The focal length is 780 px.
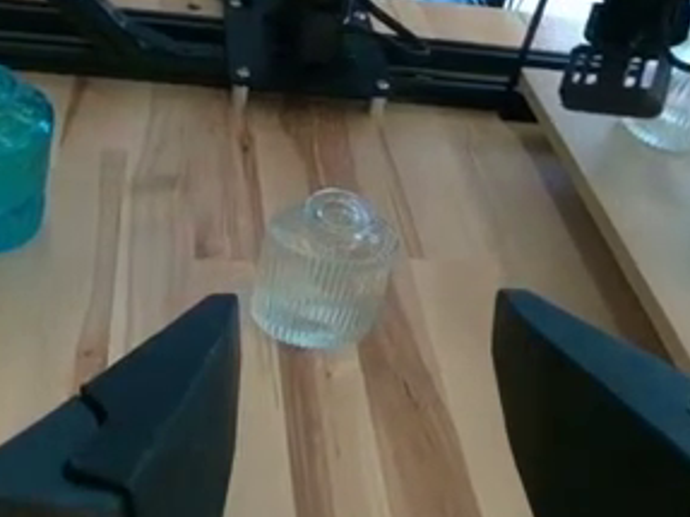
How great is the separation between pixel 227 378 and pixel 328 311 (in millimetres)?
322

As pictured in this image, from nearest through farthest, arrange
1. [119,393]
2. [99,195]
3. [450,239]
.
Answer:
[119,393] < [99,195] < [450,239]

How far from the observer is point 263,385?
1.318 feet

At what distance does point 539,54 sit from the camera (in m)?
0.667

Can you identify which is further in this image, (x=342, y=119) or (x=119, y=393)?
(x=342, y=119)

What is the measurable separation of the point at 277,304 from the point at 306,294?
0.020m

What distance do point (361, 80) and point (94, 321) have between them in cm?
28.6

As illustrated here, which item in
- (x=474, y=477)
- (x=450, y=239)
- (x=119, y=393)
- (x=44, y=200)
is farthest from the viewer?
(x=450, y=239)

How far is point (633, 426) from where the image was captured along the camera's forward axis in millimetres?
72

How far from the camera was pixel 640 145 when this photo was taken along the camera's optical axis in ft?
1.839

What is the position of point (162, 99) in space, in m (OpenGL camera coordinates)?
(-0.135, 0.117, -0.558)

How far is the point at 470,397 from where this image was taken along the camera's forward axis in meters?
0.426

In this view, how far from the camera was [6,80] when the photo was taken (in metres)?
0.382

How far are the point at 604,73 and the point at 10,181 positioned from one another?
0.327 metres

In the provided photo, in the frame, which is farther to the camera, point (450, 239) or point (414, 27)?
point (414, 27)

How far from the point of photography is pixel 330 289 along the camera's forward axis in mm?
401

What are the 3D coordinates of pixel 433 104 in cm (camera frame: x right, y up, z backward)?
(7.1, 12.5, -62.9)

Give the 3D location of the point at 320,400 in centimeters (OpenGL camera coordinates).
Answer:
(-1.3, -7.1, -40.4)

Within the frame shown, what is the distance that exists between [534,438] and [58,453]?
0.055 meters

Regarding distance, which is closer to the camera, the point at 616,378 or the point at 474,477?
the point at 616,378

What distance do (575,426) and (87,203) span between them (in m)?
0.426

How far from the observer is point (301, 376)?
412 mm

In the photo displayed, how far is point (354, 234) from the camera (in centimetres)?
38.9
